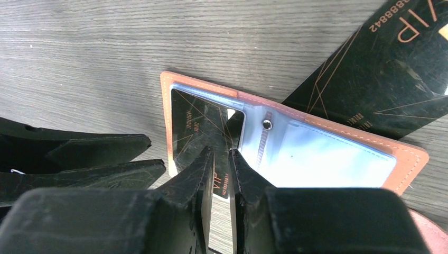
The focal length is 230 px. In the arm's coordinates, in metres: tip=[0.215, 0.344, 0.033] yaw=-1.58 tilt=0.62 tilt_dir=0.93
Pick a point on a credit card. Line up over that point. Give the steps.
Credit card: pixel (198, 124)
Going straight down, the gripper lands at: (229, 144)
Offset right in the picture ≈ -0.025 m
Offset up in the picture ≈ 0.010 m
Picture right, in the arm's axes = (cos(yaw), sin(yaw)) = (cos(-1.58), sin(-1.58)) = (-0.009, -1.000)
Picture up, in the arm's axes = (-sin(yaw), cos(yaw)) = (1.000, -0.009)
Move = offset right * picture right + offset up * picture up = -0.025 * (-0.009, -1.000) + 0.010 * (1.000, -0.009) = (0.010, 0.025) m
New position = tip + move = (0.215, 0.344) + (0.010, 0.025) = (0.225, 0.369) m
Length of the move = sqrt(0.010^2 + 0.025^2) = 0.027 m
Lined up to begin with (within 0.02 m)? 0.027 >= 0.02, so no
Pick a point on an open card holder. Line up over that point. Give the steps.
Open card holder: pixel (338, 153)
Going straight down, the gripper lands at: (229, 144)
Offset right in the picture ≈ 0.066 m
Offset up in the picture ≈ 0.018 m (measured in the arm's xy plane; from this camera angle, the point appears below the landing spot)
Picture right, in the arm's axes = (cos(yaw), sin(yaw)) = (cos(-1.58), sin(-1.58)) = (-0.009, -1.000)
Picture up, in the arm's axes = (-sin(yaw), cos(yaw)) = (1.000, -0.009)
Move = offset right * picture right + offset up * picture up = 0.066 * (-0.009, -1.000) + 0.018 * (1.000, -0.009) = (0.017, -0.066) m
New position = tip + move = (0.215, 0.344) + (0.017, -0.066) = (0.232, 0.278) m
Length of the move = sqrt(0.017^2 + (-0.066)^2) = 0.068 m
Lined up to begin with (within 0.02 m)? 0.068 >= 0.02, so no
